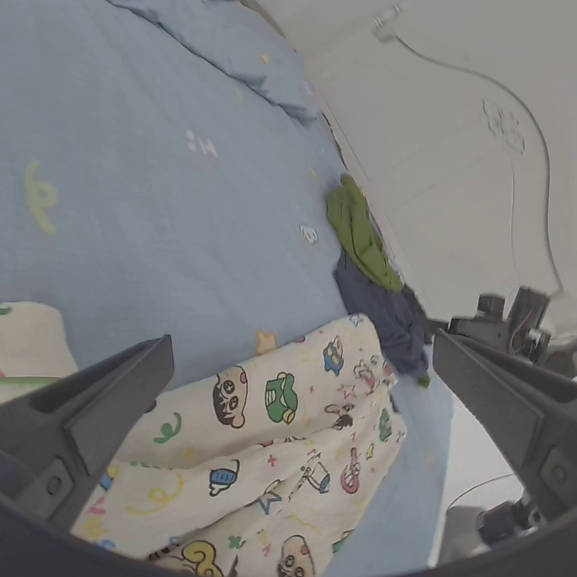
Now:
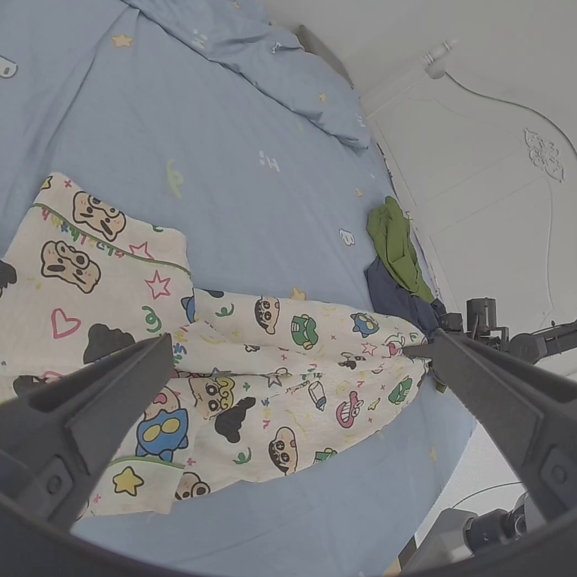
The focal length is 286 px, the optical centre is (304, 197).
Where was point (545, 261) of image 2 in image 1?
[509, 236]
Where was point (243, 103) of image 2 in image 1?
[161, 63]
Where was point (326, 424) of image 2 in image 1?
[334, 502]
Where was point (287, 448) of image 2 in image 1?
[298, 560]
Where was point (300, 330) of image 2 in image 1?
[277, 398]
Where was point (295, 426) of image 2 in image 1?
[302, 529]
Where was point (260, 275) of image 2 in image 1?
[207, 334]
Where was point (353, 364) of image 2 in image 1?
[347, 419]
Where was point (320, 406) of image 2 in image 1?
[323, 488]
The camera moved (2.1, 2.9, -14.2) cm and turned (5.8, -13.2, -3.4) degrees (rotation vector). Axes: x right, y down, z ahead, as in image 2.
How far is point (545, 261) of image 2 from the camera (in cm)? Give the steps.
In image 1: (509, 236)
Lens distortion: too large to triangulate
Depth by eye ≈ 72.6 cm
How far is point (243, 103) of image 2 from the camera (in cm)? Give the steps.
In image 1: (161, 63)
Lens distortion: too large to triangulate
Depth by eye ≈ 53.0 cm
